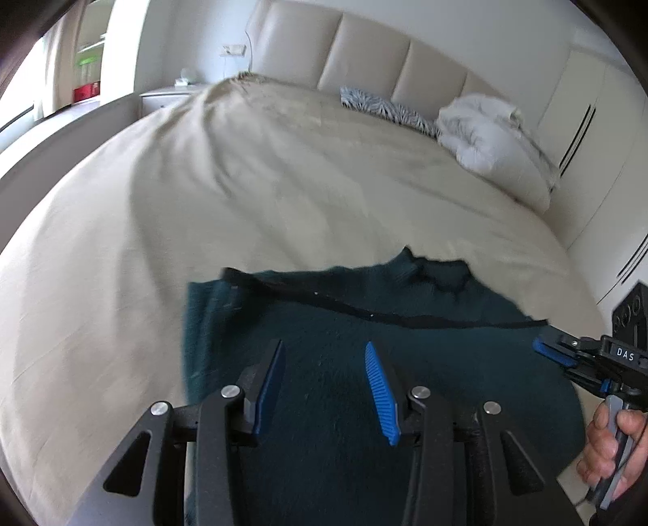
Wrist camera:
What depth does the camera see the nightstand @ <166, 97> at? The depth is 108.5cm.
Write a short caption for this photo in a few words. Gripper above a dark garment in a bedroom
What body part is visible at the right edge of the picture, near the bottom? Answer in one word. Hand
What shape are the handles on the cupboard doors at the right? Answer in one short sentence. They are long, thin and straight.
